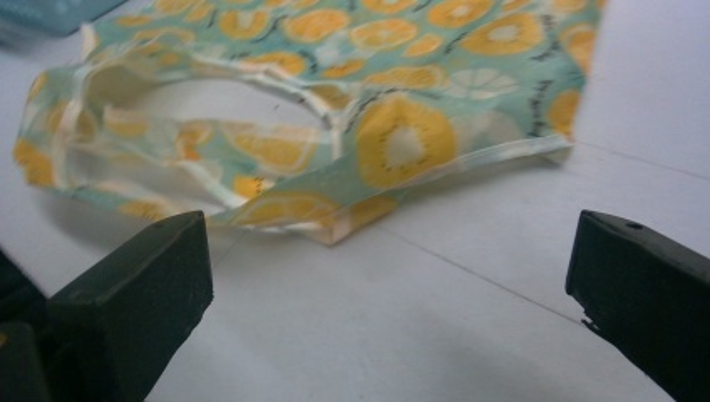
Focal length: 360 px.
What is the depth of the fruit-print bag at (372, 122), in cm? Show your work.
Actual size ≈ 28.5 cm
Edges: (24, 122), (571, 122)
Apparent size = 571 - 24 = 547 px
Depth = focal length · actual size / apparent size = 360 · 28.5 / 547 = 18.8 cm
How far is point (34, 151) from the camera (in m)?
0.190
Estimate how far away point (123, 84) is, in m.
0.251
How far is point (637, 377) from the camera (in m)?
0.116
